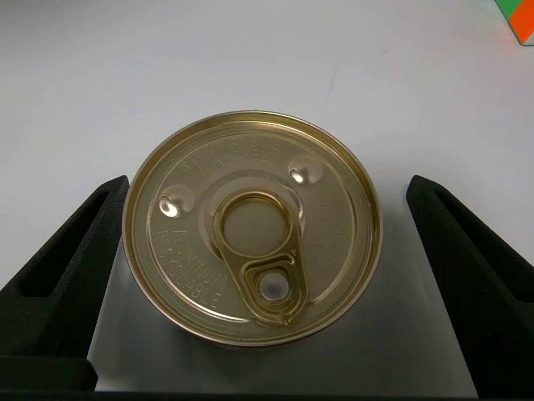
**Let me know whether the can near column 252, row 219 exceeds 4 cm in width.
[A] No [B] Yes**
[B]

